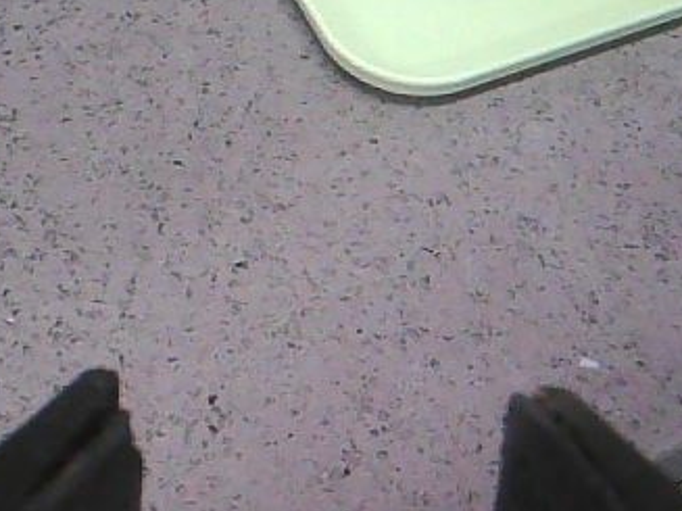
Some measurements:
how far between point (x=434, y=384) and point (x=278, y=1)
(A) 3.6 cm
(B) 29.4 cm
(C) 7.3 cm
(D) 14.6 cm
=> D
how far between point (x=297, y=65) and point (x=457, y=284)
(A) 5.6 cm
(B) 9.2 cm
=> B
how far between point (x=426, y=101) and point (x=624, y=203)
(A) 3.3 cm
(B) 1.5 cm
(C) 0.7 cm
(D) 7.0 cm
=> D
At what distance from the camera does point (x=426, y=101) appear?
(A) 32.7 cm
(B) 69.9 cm
=> A
Relative to the camera, is point (x=434, y=384) farther off than point (x=278, y=1)?
(A) Yes
(B) No
=> B
Give the depth of point (x=86, y=153) relative to the camera.
(A) 49.3 cm
(B) 30.7 cm
(C) 19.1 cm
(D) 11.8 cm
=> B
So how far away from us is point (x=624, y=203) in this picture?
(A) 68.5 cm
(B) 6.6 cm
(C) 31.4 cm
(D) 14.4 cm
=> C
